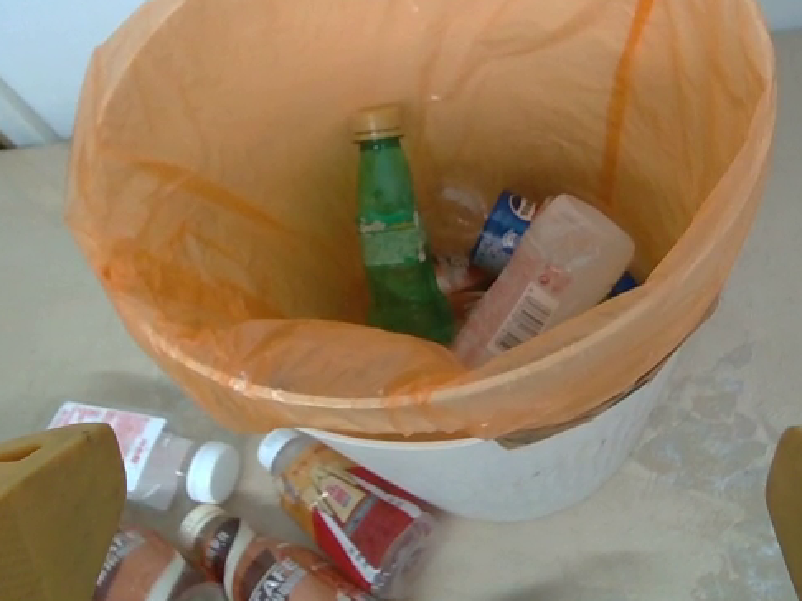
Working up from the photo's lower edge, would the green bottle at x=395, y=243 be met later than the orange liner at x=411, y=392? Yes.
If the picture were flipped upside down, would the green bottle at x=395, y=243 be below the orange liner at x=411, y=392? Yes.
